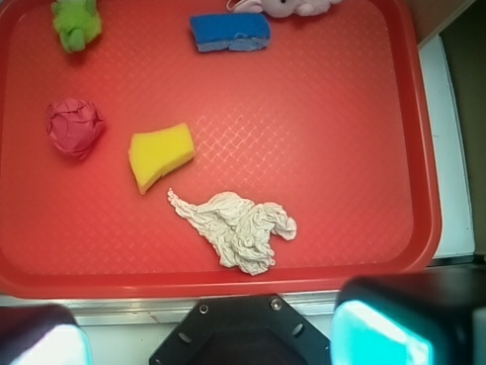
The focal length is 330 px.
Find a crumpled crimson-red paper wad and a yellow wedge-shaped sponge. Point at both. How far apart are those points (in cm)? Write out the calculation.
Crumpled crimson-red paper wad: pixel (75, 127), depth ≈ 25.8 cm
Yellow wedge-shaped sponge: pixel (159, 155), depth ≈ 26.3 cm
Gap across the image ≈ 7.1 cm
Depth gap = 26.3 − 25.8 = 0.5 cm
Distance = √(gap across the image² + depth gap²) = √(7.1² + 0.5²) = 7.1 cm
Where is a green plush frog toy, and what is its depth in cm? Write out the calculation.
Position in the image: (77, 17)
Edge pixels: (54, 19), (98, 12)
Span in the image = √((98 − 54)² + (19 − 12)²) = 45 px
True span ≈ 4.0 cm
Depth = focal length × true span / span in the image = 330 × 4.0 / 45 = 29.3 cm
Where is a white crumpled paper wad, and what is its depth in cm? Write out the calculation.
Position in the image: (236, 228)
Edge pixels: (219, 262), (237, 194)
Span in the image = √((237 − 219)² + (262 − 194)²) = 70 px
True span ≈ 5.8 cm
Depth = focal length × true span / span in the image = 330 × 5.8 / 70 = 27.3 cm
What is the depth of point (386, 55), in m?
0.308
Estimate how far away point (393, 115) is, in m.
0.301
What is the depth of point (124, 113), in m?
0.297
